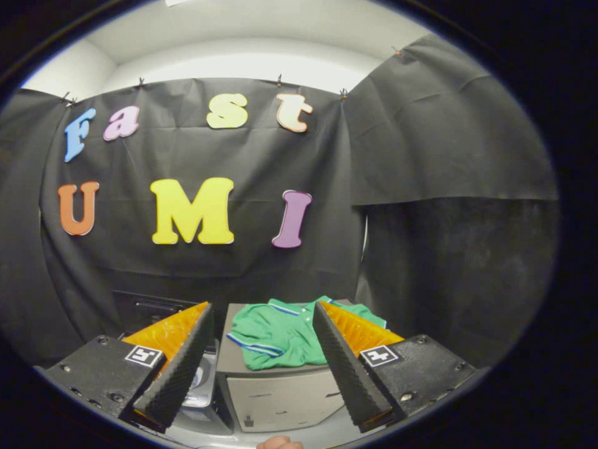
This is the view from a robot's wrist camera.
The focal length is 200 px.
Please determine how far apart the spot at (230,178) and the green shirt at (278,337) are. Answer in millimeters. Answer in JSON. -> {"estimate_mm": 714}
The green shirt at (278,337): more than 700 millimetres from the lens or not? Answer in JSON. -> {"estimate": false}
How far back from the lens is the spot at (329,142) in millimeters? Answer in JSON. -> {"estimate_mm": 939}
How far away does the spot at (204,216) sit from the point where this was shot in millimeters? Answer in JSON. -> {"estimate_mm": 769}
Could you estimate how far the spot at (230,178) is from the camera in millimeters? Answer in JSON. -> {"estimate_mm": 801}
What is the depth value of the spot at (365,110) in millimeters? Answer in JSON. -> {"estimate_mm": 762}
